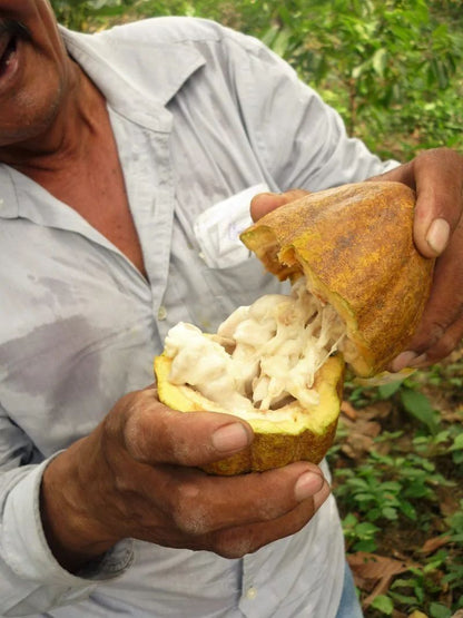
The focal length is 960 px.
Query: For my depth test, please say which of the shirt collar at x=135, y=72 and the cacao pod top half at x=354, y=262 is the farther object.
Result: the shirt collar
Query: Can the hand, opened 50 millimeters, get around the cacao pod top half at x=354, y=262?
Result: nope
